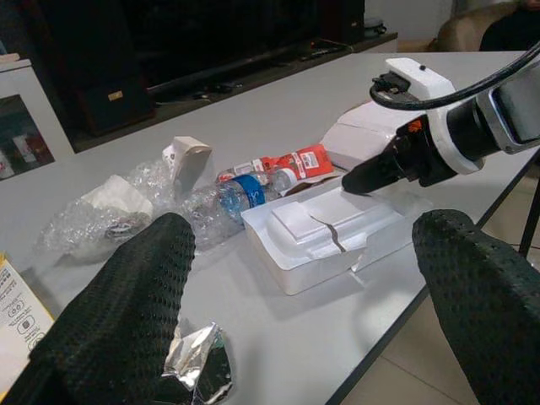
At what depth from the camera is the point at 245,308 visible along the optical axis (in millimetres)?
276

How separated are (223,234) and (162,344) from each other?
0.290 m

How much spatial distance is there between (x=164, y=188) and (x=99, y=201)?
0.067 metres

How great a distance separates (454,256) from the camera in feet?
0.257

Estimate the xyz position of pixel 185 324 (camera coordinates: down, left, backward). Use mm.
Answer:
(96, 70, -271)

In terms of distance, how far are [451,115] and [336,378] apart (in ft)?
0.651

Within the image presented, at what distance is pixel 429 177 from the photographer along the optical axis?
0.916 ft

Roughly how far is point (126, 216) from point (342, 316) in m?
0.231

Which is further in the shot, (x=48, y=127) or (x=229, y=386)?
(x=48, y=127)

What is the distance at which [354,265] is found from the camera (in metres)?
0.295

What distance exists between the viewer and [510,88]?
21.0cm

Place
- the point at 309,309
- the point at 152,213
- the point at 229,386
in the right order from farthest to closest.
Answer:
1. the point at 152,213
2. the point at 309,309
3. the point at 229,386

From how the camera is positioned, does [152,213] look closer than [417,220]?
No

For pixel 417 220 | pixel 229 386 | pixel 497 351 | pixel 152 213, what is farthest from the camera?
pixel 152 213

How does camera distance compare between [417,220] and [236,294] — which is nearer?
[417,220]

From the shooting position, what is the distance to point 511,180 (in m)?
0.372

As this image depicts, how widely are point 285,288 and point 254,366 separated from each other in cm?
6.6

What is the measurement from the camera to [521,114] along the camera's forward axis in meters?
0.210

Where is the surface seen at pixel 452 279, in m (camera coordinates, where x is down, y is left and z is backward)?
(0.018, -0.041, -0.078)

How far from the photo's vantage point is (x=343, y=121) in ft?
1.605

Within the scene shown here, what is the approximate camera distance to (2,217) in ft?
1.599

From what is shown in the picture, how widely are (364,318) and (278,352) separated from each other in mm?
68

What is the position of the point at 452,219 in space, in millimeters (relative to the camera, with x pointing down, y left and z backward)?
(4, -45, -86)
